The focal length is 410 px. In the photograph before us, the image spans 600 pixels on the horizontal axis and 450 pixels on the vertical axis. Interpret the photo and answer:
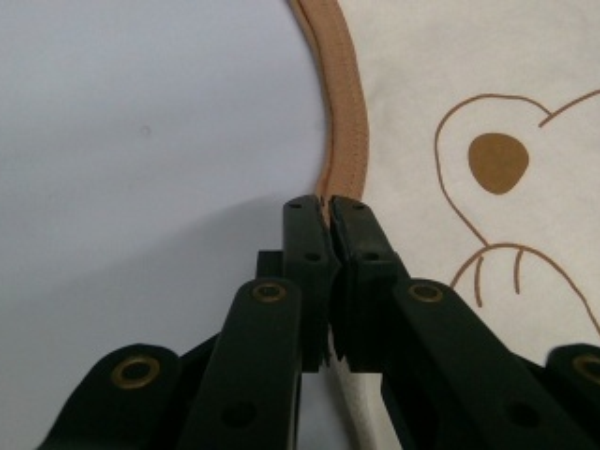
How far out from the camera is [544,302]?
0.127m

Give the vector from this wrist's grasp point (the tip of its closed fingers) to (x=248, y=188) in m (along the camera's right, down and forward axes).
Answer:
(-0.024, -0.017, 0.007)

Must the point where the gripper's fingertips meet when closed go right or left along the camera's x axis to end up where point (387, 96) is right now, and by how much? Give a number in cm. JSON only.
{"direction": "right", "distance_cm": 2.1}

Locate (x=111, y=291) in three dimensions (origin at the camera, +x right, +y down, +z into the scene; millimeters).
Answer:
(-49, 17, 105)

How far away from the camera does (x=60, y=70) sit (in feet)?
0.388

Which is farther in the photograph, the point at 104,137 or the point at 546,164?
the point at 546,164

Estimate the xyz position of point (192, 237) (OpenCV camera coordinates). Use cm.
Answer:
(-3.0, 0.3, 11.2)

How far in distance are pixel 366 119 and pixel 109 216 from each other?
0.083 meters

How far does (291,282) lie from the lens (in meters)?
0.078

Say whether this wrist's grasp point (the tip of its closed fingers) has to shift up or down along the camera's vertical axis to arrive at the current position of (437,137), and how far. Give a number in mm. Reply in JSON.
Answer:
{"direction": "up", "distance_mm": 35}

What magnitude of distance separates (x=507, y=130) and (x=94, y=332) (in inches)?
5.68

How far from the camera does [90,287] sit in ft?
0.341

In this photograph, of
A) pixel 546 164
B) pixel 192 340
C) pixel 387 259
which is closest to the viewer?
pixel 387 259

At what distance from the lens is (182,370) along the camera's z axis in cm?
6.0

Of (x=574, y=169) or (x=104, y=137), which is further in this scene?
(x=574, y=169)

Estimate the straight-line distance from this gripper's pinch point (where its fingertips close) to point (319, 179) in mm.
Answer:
21

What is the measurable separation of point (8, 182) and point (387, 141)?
111mm

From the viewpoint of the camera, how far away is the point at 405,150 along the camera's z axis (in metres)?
0.133

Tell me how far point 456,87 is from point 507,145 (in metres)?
0.027

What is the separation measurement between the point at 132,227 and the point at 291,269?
0.054m

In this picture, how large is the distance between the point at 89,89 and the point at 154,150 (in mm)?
28

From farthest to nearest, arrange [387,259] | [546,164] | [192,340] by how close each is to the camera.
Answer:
[546,164], [192,340], [387,259]

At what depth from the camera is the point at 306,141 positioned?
0.417 feet

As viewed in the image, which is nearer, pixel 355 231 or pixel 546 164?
pixel 355 231

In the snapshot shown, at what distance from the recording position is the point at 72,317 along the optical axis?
101 millimetres

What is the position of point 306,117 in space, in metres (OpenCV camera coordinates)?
(0.002, -0.034, 0.130)

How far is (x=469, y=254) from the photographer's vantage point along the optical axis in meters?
0.126
